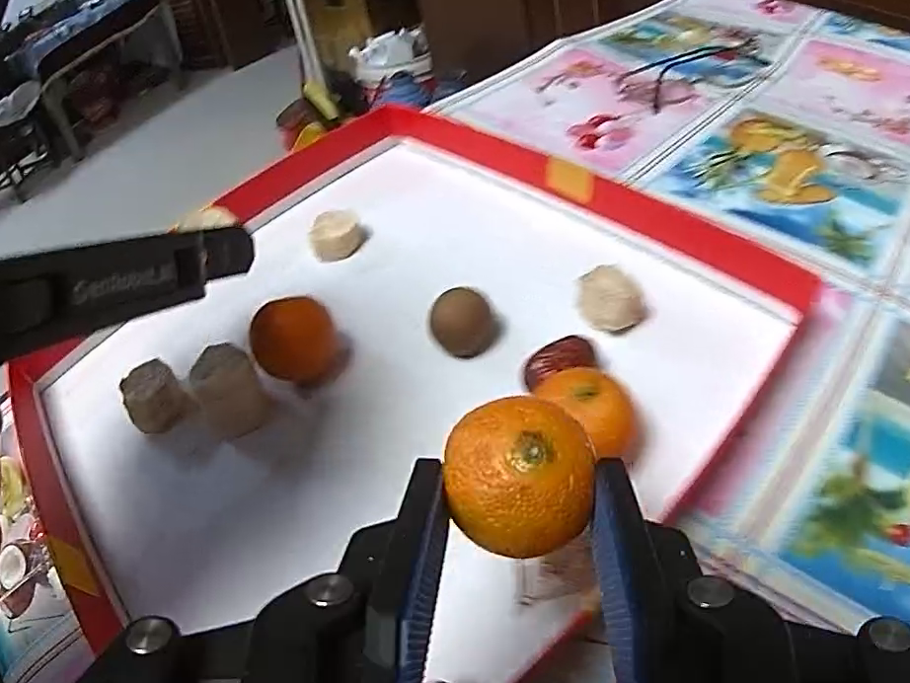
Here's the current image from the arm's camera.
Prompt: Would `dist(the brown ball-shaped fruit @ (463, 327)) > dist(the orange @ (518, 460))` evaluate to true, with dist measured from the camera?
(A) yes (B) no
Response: (A) yes

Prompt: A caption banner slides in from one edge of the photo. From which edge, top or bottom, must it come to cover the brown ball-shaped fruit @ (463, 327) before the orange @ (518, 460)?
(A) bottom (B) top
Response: (B) top

